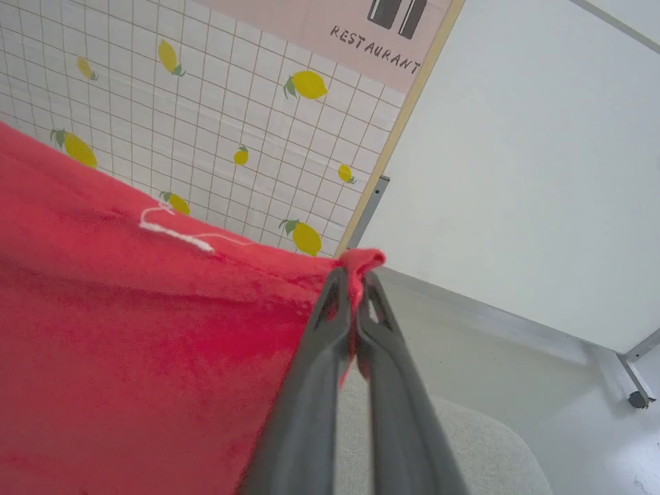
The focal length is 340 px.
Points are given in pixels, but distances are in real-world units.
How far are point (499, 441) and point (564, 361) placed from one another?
0.960m

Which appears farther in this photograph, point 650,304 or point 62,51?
point 650,304

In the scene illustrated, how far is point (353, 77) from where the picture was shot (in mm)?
651

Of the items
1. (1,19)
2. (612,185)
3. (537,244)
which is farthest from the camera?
(537,244)

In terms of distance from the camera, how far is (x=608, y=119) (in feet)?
2.500

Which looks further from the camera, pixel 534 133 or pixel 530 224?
pixel 530 224

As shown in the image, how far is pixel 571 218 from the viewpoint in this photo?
0.915 m

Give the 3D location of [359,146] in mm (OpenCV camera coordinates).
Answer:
(64, -217, 726)

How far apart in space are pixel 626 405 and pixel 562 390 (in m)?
0.268

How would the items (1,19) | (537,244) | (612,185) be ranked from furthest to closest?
(537,244), (612,185), (1,19)

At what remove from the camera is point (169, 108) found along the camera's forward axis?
73.9 centimetres

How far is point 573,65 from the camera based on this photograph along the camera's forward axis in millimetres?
713

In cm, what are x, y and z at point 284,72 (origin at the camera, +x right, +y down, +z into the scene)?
(-8.8, -34.3, 66.4)

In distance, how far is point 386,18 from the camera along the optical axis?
0.588m

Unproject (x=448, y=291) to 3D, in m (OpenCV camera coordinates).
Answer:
(0.411, 0.151, 1.161)

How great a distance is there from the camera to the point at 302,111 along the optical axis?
701 millimetres

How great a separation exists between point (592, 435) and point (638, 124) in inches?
34.18

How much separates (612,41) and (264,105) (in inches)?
29.56

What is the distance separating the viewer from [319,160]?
75.7 cm

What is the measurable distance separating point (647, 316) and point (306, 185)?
1205 millimetres

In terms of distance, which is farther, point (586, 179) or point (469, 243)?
point (469, 243)

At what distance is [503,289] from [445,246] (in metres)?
0.260

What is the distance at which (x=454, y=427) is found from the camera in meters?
0.428
